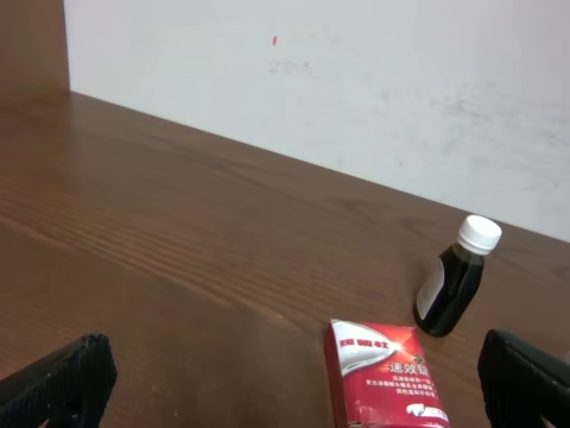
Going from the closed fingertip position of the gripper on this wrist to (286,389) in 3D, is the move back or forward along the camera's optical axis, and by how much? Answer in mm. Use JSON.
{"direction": "forward", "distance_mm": 182}

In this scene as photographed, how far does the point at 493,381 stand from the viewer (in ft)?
0.271

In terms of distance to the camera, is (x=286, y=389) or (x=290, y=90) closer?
(x=286, y=389)

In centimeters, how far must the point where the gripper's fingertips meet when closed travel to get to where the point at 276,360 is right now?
21.6

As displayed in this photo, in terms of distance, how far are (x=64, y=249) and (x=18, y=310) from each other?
0.253ft

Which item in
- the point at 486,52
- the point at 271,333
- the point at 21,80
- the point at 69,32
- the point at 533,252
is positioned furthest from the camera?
the point at 69,32

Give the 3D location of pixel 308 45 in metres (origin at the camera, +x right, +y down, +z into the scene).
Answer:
(0.032, -0.236, 0.541)

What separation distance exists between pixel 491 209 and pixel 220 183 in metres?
0.400

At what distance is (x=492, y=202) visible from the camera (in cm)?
56.6

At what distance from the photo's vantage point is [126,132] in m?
0.590

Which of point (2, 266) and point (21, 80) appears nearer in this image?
point (2, 266)

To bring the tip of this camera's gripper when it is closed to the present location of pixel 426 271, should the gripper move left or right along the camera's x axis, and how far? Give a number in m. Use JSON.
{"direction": "right", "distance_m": 0.160}

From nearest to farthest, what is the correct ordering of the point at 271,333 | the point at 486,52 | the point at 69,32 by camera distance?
1. the point at 271,333
2. the point at 486,52
3. the point at 69,32

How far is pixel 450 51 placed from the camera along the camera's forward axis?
0.496 metres

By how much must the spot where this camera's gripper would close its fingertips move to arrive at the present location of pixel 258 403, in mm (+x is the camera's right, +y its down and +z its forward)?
(-18, 96, 168)

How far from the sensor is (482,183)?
55.9 centimetres

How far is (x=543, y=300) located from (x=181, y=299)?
39.6 centimetres

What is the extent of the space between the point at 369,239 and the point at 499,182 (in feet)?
0.772

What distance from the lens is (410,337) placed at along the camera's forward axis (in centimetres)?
29.3

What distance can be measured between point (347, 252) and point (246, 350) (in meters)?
0.180

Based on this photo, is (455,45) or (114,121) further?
(114,121)

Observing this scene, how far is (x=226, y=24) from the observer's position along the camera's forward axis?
1.836ft

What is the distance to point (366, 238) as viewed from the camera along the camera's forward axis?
1.539 feet

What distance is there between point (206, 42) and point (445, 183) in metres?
0.418

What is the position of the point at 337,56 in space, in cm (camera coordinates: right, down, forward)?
(7.4, -21.9, 53.7)

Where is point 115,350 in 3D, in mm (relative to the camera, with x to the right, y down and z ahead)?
(-122, 98, 277)

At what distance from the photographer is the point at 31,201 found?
15.76 inches
